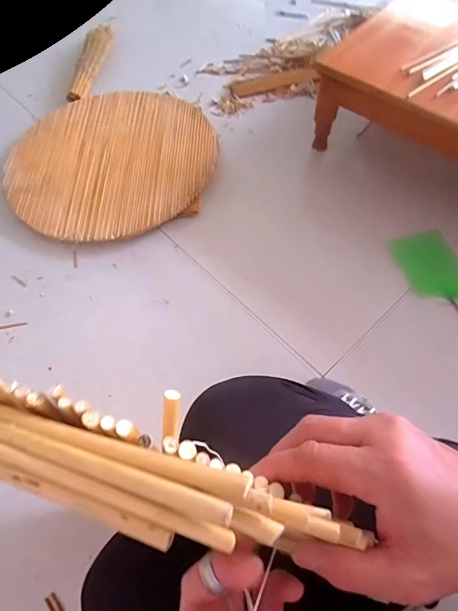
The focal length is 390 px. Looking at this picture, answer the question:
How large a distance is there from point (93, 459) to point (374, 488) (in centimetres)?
13.3

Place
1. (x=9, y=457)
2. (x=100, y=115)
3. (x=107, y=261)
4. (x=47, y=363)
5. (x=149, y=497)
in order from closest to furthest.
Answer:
(x=149, y=497) → (x=9, y=457) → (x=47, y=363) → (x=107, y=261) → (x=100, y=115)

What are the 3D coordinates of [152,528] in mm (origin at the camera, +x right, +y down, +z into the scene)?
(-30, 88, 155)

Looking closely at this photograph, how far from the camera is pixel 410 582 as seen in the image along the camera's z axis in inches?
7.15

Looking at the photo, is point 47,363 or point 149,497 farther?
point 47,363

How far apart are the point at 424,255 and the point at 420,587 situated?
0.781m

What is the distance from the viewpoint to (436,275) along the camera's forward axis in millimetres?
847

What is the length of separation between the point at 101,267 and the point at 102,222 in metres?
0.118

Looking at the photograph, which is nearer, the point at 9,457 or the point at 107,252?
the point at 9,457

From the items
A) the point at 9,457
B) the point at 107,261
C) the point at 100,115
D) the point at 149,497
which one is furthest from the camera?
the point at 100,115

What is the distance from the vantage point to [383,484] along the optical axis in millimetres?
189

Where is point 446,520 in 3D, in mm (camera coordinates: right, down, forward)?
(104, 102, 186)

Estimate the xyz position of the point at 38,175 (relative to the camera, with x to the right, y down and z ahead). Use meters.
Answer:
(-0.499, -0.341, 1.027)

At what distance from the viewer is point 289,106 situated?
1.161 metres

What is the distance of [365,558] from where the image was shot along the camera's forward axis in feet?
0.626

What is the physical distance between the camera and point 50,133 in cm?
111.0

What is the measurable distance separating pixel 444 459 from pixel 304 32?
5.019ft

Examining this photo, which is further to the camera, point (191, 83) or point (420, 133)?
point (191, 83)

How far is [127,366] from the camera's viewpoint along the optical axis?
2.599 ft

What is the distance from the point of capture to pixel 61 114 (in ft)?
3.802

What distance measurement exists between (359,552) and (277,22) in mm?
1629

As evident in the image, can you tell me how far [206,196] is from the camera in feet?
3.338

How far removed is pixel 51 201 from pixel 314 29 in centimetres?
106.4
